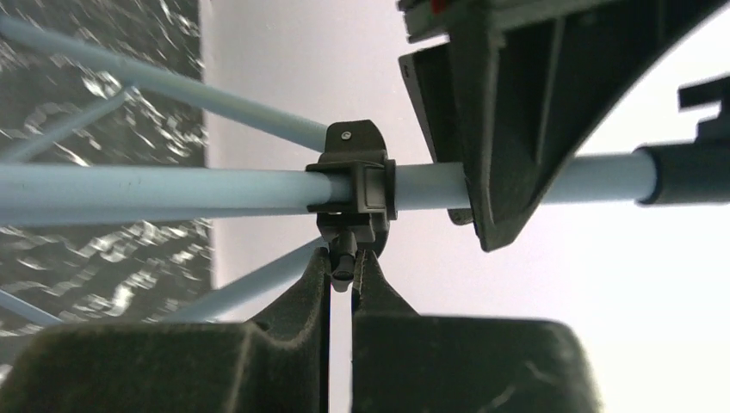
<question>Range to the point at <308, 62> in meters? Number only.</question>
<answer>0.559</answer>
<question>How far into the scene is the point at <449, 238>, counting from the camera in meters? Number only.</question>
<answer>0.549</answer>
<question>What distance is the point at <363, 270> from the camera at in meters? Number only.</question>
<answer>0.112</answer>
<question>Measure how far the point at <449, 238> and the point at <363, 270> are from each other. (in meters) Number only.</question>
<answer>0.455</answer>
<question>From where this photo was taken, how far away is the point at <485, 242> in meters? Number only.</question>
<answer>0.135</answer>
